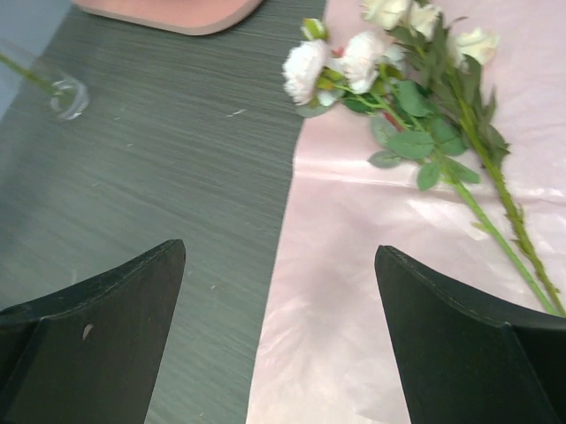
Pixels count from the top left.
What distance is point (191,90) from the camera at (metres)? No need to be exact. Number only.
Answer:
0.46
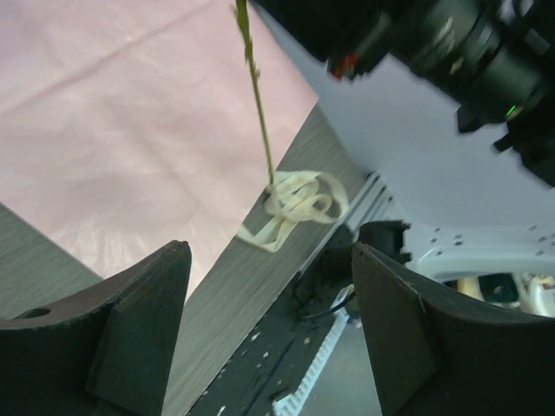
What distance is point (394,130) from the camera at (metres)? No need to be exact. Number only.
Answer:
0.71
